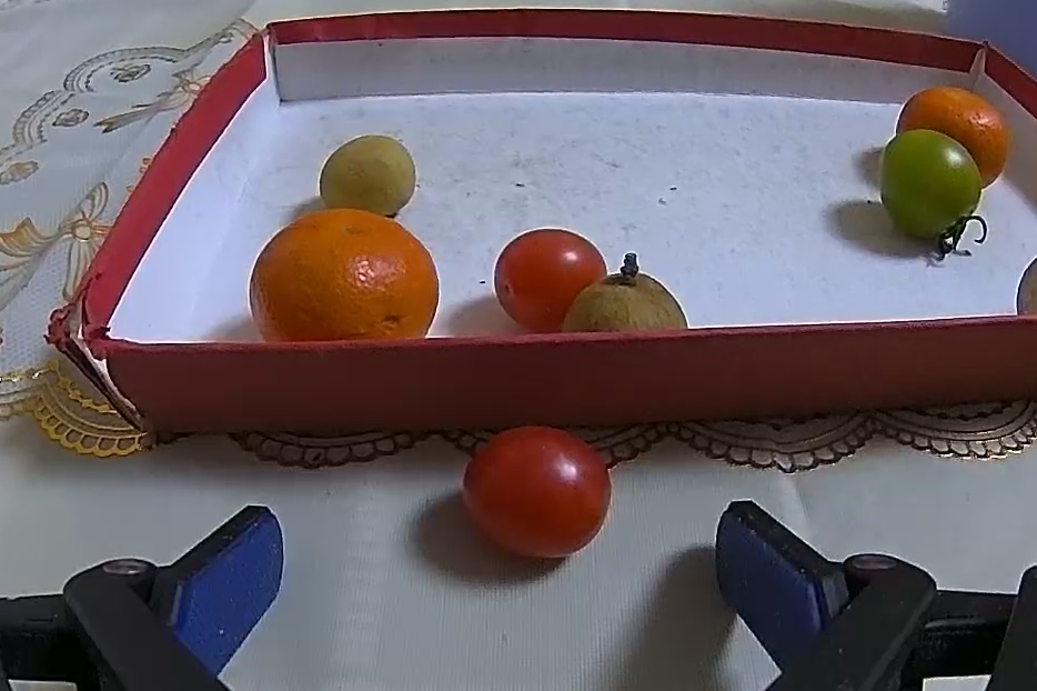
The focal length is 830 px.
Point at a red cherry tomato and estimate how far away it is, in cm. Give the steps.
Pixel: (536, 487)
Opposite edges: (464, 477), (607, 506)
Span in pixels = √((607 − 464)² + (506 − 477)²) = 146 px
Actual span ≈ 2.8 cm
Distance = focal length × actual span / span in pixels = 830 × 2.8 / 146 = 15.9 cm
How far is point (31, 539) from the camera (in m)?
0.157
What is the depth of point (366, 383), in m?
0.169
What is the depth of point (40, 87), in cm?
36.5
